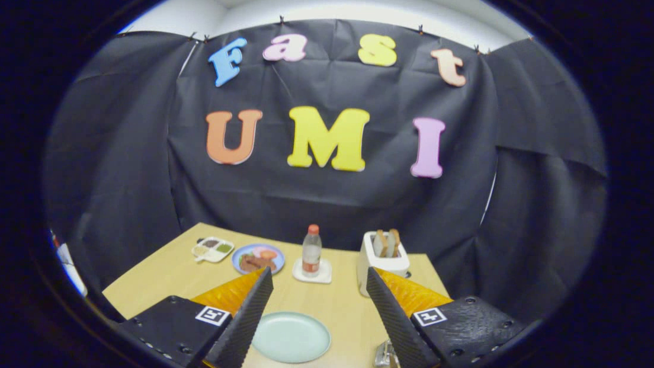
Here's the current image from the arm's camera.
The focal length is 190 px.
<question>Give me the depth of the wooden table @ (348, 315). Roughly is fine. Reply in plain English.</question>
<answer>The wooden table @ (348, 315) appears at a camera distance of 41 cm.</answer>
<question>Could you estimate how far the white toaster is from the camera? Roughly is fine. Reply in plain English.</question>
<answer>The range from the camera to the white toaster is 45 cm.</answer>
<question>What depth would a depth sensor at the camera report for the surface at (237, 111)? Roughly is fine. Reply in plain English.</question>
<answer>The estimated depth of the surface at (237, 111) from the camera is 81 cm.</answer>
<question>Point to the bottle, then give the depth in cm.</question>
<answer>(311, 250), 54 cm</answer>
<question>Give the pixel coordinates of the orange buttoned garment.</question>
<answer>I can't see the orange buttoned garment here.</answer>
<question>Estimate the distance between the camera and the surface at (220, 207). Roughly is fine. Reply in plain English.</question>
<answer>The camera's distance to the surface at (220, 207) comes out to 90 cm.</answer>
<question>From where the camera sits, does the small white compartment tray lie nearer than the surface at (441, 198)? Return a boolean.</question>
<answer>True</answer>
